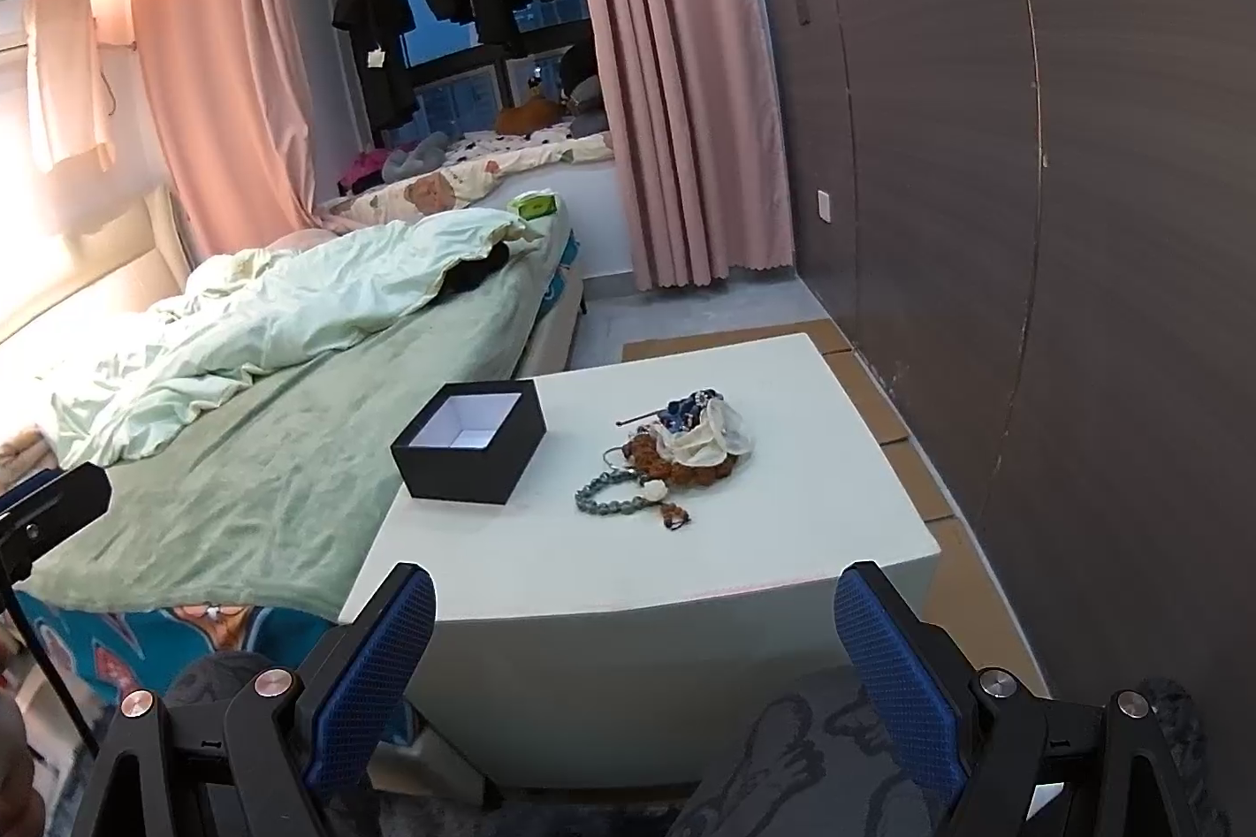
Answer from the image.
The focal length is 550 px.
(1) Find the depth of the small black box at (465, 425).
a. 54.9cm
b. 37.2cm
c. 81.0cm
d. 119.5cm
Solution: a.
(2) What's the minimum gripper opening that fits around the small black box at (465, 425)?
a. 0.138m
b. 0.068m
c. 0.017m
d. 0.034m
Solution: a.
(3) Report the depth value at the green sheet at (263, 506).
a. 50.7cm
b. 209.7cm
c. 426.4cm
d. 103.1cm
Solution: a.
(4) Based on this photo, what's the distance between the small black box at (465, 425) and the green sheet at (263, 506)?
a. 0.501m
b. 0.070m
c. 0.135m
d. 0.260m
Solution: d.
